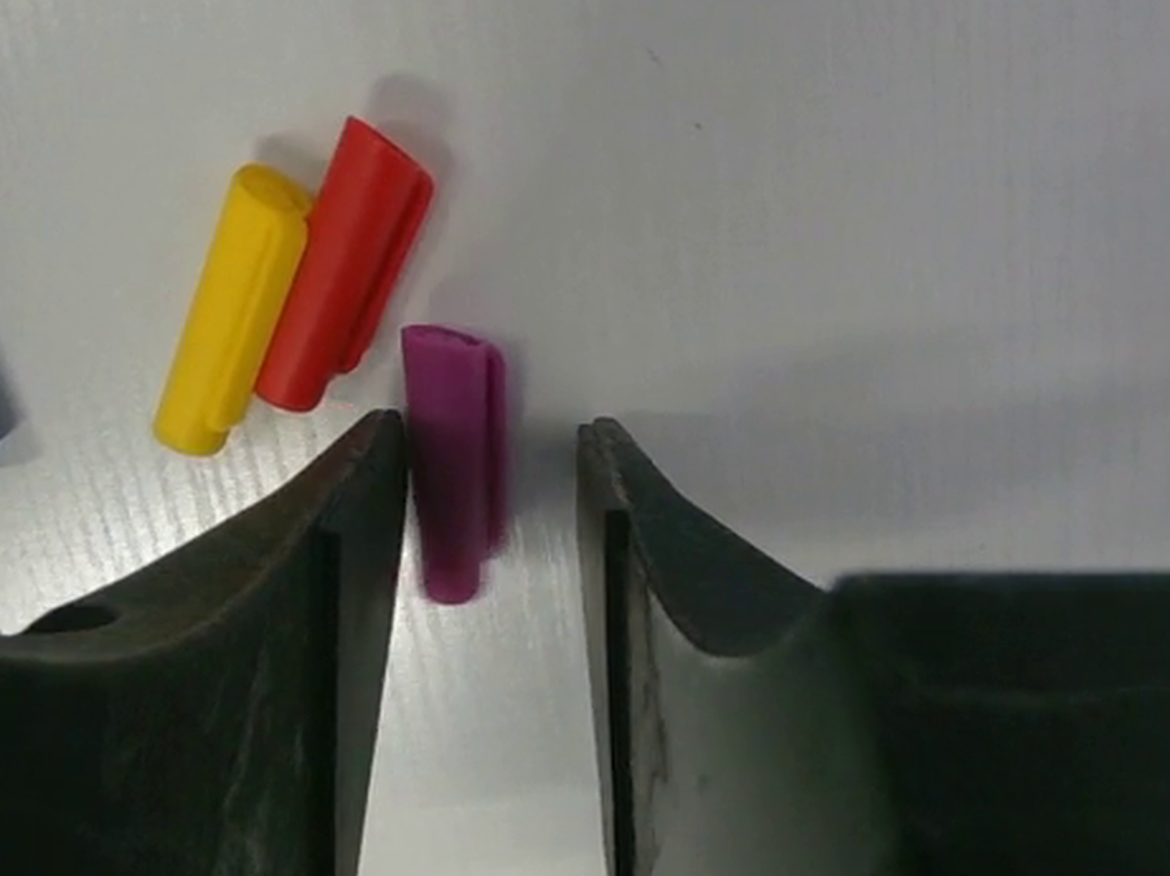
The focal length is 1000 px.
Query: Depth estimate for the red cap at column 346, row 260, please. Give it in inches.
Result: Maybe 5.4 inches.
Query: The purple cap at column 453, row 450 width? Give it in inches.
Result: I'd say 0.6 inches.
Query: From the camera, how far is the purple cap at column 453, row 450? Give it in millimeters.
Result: It's about 147 millimeters away.
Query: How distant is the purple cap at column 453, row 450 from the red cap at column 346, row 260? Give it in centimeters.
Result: About 3.2 centimeters, straight-line.
